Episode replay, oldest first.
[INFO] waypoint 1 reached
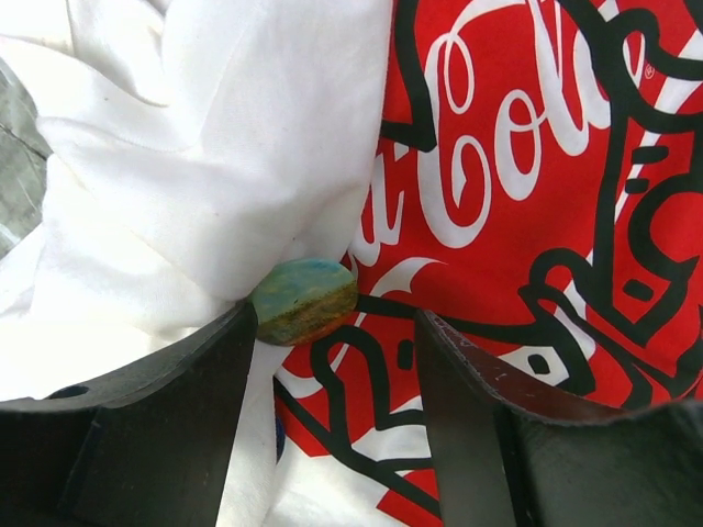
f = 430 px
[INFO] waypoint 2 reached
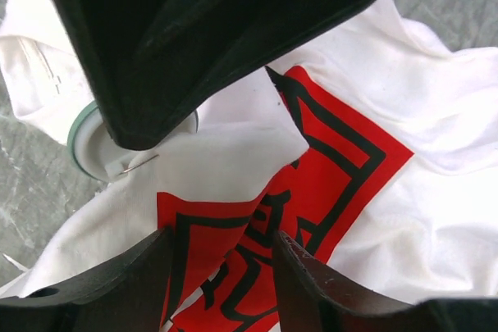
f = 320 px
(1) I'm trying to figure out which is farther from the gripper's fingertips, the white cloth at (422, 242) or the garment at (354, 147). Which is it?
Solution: white cloth
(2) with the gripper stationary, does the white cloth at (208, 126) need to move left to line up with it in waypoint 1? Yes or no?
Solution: No
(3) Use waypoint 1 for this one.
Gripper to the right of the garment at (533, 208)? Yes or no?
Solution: No
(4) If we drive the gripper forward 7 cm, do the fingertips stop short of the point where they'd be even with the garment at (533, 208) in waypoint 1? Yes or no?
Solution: No
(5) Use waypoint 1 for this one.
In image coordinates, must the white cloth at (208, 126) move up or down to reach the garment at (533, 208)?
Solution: down
